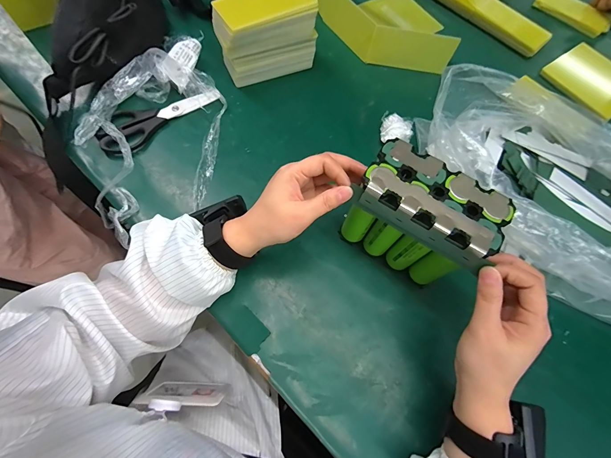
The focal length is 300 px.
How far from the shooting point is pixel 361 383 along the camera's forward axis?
34.3 cm

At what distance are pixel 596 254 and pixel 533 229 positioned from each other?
0.221ft

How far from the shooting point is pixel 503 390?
258mm

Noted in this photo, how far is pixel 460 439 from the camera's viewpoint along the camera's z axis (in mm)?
271

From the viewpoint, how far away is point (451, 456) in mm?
272

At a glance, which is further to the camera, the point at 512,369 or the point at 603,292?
the point at 603,292

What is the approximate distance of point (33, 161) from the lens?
0.641 meters

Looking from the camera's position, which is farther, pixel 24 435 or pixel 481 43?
pixel 481 43

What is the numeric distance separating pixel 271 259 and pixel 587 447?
414 millimetres

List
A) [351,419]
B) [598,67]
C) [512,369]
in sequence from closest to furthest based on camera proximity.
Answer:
[512,369], [351,419], [598,67]

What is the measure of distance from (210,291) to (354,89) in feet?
1.379

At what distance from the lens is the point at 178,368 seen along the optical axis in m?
0.459

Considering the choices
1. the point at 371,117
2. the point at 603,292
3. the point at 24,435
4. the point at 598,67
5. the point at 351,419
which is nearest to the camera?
the point at 24,435

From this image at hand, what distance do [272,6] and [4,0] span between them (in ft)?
1.390

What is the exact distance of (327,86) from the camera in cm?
52.7

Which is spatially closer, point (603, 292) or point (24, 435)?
point (24, 435)

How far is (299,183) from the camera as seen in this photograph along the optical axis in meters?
0.302

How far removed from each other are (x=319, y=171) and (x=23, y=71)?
0.537 m

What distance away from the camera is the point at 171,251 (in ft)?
1.002

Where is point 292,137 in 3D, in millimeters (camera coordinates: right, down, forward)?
(-21, -145, 474)

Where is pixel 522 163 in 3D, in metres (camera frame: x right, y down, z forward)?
(0.297, -0.090, 0.408)

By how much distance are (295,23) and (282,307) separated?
1.362 ft

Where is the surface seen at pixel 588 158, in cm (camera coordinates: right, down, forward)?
(40.7, -10.1, 42.9)
